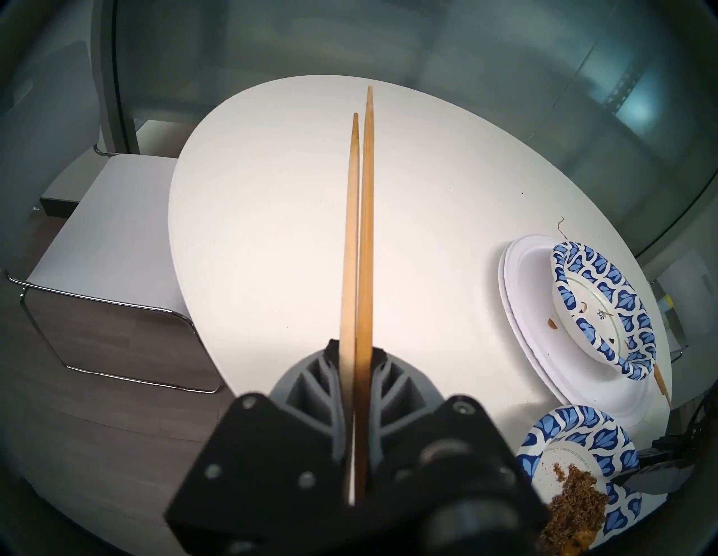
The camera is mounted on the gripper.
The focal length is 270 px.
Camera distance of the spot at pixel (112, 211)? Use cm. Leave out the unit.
53.1

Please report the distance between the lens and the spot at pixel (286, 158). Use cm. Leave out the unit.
33.1

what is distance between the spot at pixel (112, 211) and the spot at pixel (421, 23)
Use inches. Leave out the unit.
35.8

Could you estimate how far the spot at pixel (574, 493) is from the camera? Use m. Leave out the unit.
0.177

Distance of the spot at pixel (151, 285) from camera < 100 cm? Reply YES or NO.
YES.

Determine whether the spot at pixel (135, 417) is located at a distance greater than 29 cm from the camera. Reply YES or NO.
YES.

